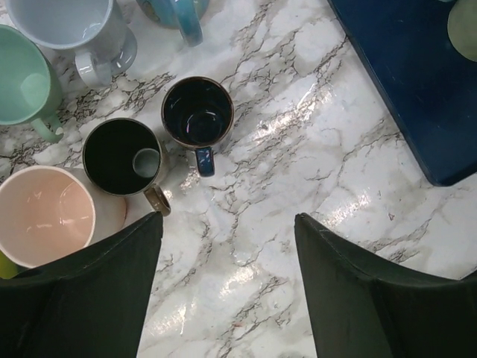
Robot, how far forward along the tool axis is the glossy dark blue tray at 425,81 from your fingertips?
23.0 centimeters
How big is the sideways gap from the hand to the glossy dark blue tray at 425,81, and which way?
Right: 22.6 centimeters
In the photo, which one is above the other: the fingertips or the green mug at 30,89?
The green mug at 30,89
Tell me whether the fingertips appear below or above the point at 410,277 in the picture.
Above
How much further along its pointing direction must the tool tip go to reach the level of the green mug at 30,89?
20.4 centimeters
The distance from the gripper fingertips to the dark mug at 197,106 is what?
19.8 centimeters
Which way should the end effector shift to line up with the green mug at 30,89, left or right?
Left
